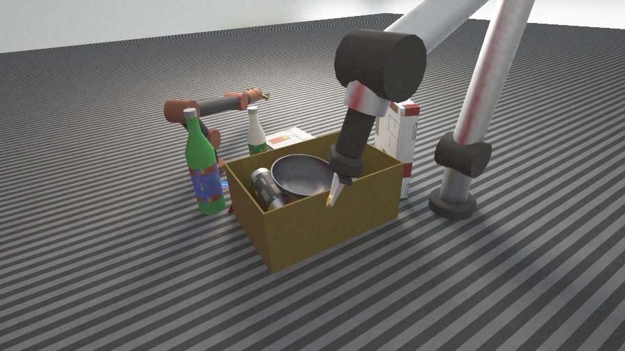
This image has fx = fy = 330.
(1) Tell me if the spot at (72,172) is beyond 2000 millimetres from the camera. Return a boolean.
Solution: false
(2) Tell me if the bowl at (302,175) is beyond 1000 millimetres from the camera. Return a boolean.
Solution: false
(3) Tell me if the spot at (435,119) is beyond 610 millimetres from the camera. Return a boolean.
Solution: true
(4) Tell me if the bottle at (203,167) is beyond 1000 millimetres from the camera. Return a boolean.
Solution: false
